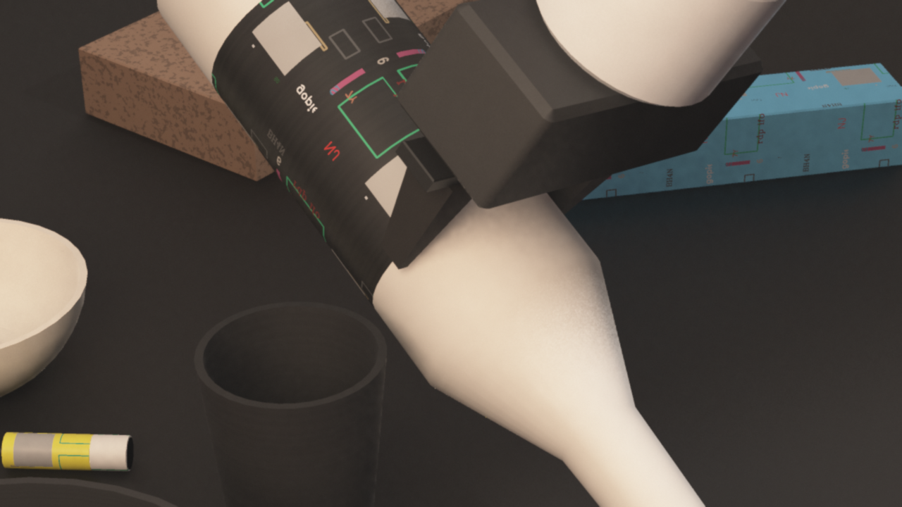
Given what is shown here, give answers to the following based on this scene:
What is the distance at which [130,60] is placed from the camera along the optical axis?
41.12 inches

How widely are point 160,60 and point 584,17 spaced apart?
1.461 feet

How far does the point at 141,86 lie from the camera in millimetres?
1039

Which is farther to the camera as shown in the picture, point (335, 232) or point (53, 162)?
point (53, 162)

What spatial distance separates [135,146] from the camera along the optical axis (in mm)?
1047

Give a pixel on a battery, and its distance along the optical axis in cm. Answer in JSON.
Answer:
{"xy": [67, 451], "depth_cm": 80.4}

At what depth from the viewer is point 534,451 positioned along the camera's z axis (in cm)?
81.9

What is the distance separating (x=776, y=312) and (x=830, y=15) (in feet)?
1.06

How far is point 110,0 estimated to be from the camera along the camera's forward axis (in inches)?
47.45

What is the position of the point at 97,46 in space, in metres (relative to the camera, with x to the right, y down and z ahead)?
(-0.183, -0.107, 1.059)

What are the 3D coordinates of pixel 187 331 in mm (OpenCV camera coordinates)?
(-116, 34, 898)

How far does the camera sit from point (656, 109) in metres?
0.68

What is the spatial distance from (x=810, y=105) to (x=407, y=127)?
330 mm

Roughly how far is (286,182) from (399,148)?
0.10m

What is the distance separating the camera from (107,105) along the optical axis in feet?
3.49

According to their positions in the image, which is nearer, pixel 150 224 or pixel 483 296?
pixel 483 296

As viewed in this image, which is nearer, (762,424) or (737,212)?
(762,424)

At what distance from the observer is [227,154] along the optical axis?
101.8 cm
